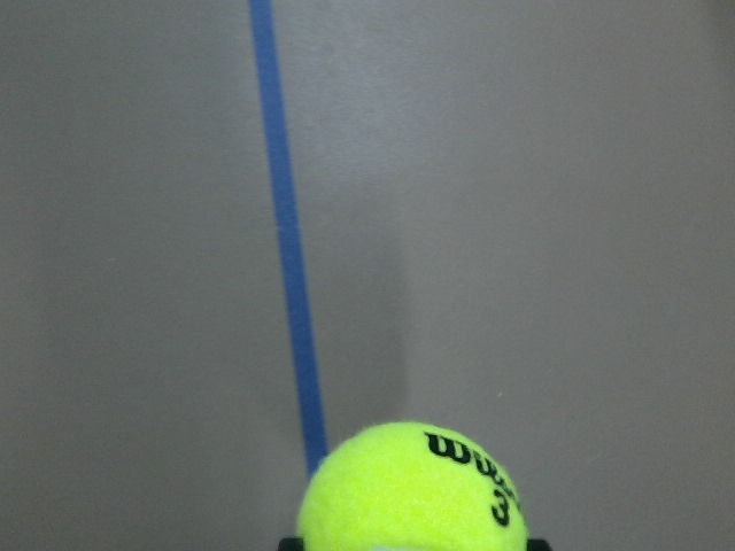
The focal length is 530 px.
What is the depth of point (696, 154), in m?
0.301
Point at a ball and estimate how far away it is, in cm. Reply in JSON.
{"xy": [407, 487], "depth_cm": 13.3}
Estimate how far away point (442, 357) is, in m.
0.279
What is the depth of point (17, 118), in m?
0.274
